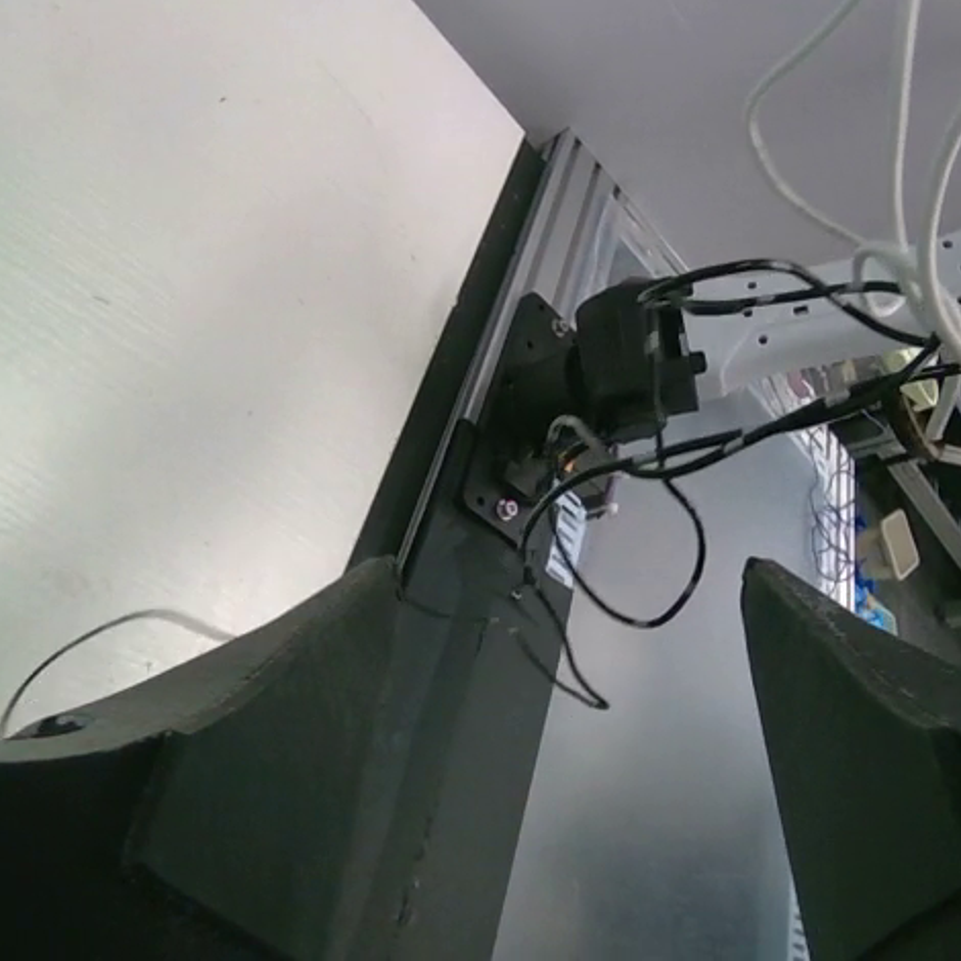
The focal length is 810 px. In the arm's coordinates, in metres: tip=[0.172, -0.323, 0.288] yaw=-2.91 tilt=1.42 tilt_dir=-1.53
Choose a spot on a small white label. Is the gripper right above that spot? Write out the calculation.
Small white label: pixel (569, 522)
Spot straight below the gripper: (31, 721)
Error right in the image ~ 0.304 m
Error up in the image ~ 0.176 m
Image right, in the arm's axes = (cos(yaw), sin(yaw)) = (cos(-2.91), sin(-2.91)) = (-0.973, -0.230)
Image up, in the arm's axes = (-sin(yaw), cos(yaw)) = (0.230, -0.973)
Move = error right * image right + error up * image up = 0.304 * (-0.973, -0.230) + 0.176 * (0.230, -0.973) = (-0.255, -0.241) m
Goal = tip + move = (0.172, -0.323) + (-0.255, -0.241) = (-0.083, -0.564) m
Length of the move = sqrt((-0.255)**2 + (-0.241)**2) = 0.351 m
Lined up (within 0.02 m)? 0.351 >= 0.02, so no
